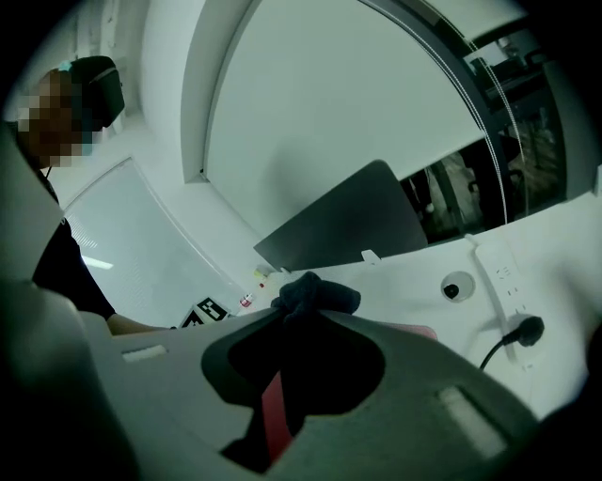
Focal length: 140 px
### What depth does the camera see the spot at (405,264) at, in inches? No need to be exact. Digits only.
13

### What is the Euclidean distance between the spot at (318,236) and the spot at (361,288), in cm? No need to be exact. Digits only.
21

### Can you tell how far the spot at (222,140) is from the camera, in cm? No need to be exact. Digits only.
55

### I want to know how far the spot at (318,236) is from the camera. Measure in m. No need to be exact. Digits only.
0.46

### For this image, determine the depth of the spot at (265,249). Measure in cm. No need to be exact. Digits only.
74

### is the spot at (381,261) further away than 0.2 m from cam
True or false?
true

